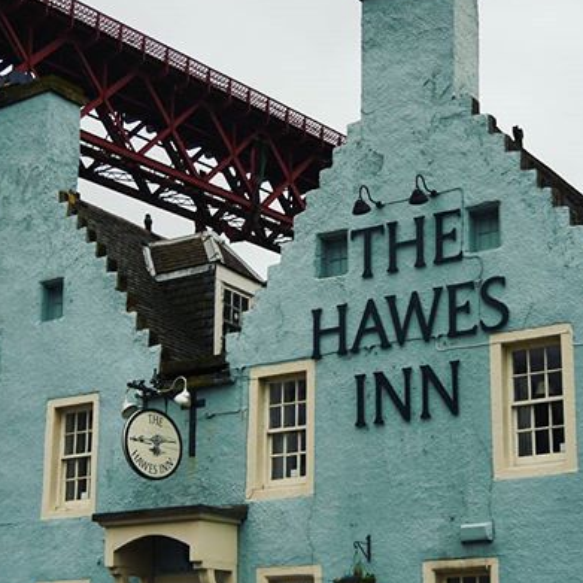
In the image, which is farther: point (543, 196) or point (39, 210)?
point (39, 210)

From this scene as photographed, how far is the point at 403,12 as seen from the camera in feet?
71.1

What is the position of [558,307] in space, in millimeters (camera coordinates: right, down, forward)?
(3420, 213, 19001)

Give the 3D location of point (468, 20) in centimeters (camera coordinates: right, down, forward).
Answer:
(257, -393, 2166)

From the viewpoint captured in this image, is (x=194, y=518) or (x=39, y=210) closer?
(x=194, y=518)

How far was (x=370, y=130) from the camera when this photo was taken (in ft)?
70.1

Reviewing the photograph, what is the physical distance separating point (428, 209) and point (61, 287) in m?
6.72

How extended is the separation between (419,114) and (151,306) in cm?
584

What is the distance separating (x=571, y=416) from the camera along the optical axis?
1852 centimetres

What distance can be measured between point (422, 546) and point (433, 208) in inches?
183

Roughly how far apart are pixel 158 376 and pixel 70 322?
213cm

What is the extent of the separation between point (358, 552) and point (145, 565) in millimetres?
3528

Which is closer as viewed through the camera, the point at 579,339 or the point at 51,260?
the point at 579,339

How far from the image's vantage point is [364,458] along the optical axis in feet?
65.8

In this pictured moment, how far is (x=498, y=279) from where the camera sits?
19.5 m

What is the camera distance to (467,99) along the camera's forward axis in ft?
67.8

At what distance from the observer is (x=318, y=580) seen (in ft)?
65.7

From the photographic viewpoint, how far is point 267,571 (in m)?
20.4

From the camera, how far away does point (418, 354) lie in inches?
786

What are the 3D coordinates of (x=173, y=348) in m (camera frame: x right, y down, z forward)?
(-1.86, 0.89, 23.16)

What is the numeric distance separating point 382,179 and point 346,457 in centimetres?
398
